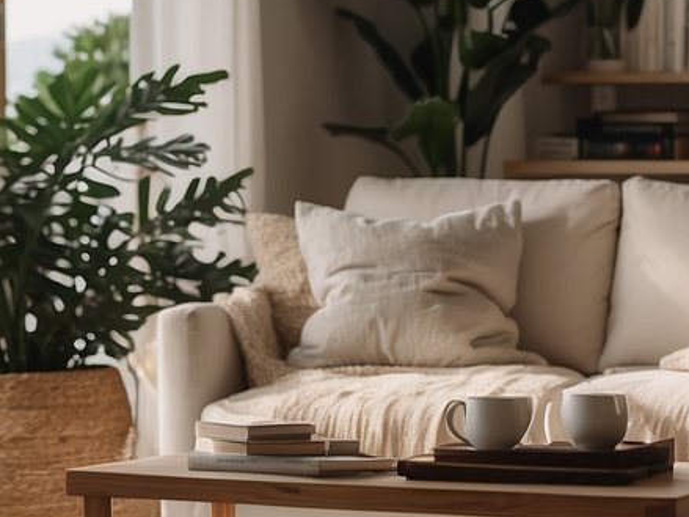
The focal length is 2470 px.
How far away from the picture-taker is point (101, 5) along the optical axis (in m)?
6.35

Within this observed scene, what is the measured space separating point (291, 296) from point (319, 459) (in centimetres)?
161

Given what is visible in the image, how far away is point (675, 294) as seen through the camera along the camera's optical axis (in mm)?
5321

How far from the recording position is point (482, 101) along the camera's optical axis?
6528 mm

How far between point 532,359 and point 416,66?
65.0 inches

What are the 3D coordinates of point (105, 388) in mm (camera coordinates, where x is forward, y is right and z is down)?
(5159, -500, 273)

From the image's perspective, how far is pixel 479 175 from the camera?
6774 millimetres

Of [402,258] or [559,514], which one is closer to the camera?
[559,514]

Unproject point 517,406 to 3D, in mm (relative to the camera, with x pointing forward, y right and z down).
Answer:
(3717, 260, 222)

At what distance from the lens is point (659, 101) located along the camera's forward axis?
6.96 meters

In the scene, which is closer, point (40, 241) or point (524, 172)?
point (40, 241)

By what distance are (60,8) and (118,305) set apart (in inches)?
51.4

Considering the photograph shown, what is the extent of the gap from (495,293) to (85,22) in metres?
1.56

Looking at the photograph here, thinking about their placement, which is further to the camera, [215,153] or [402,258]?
[215,153]

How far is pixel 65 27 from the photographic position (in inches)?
246

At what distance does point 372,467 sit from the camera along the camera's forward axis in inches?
149

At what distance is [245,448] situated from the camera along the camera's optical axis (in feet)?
12.7

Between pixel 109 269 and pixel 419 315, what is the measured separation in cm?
66

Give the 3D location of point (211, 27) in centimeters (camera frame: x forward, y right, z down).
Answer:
(618, -33, -58)

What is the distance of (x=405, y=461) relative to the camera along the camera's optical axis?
3794mm

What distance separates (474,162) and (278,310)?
166cm

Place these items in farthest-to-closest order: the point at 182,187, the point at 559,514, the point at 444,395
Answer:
the point at 182,187
the point at 444,395
the point at 559,514

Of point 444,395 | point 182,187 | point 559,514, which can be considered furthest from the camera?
point 182,187
